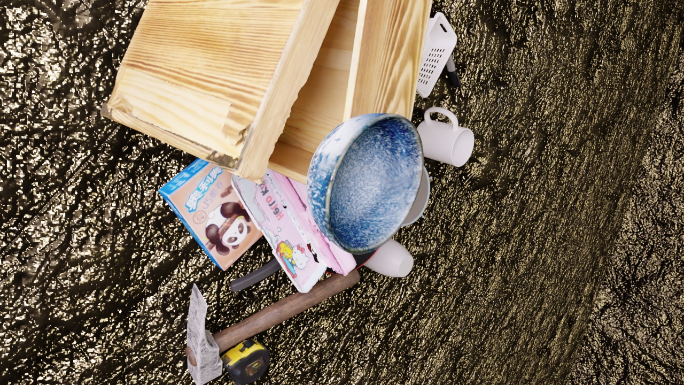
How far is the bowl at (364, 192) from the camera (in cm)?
40.1
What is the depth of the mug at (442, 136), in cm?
93.9
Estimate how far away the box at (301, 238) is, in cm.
67.9
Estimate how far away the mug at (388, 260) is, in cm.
95.1
